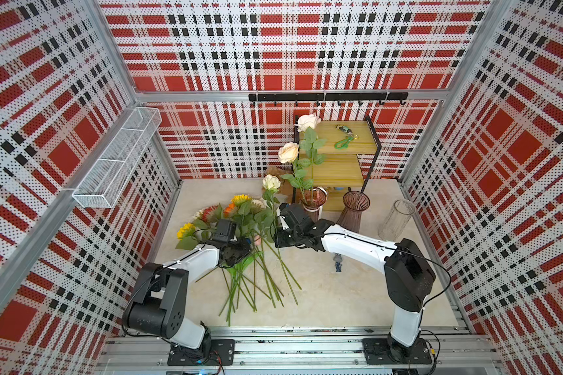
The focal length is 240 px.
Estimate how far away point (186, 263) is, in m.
0.53
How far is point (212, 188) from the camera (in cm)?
120.9
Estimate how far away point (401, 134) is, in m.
1.08
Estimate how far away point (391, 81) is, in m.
0.90
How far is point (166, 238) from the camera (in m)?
1.03
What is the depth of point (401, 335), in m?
0.62
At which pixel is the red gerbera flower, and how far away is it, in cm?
(209, 214), 98.8 cm
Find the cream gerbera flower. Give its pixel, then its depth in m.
(198, 214), 1.031 m
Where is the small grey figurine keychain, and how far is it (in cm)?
(338, 258), 94.8 cm
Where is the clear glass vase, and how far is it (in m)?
(401, 212), 0.867 m
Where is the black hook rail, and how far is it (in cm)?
(359, 97), 91.3 cm
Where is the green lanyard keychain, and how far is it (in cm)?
(342, 144), 87.4 cm
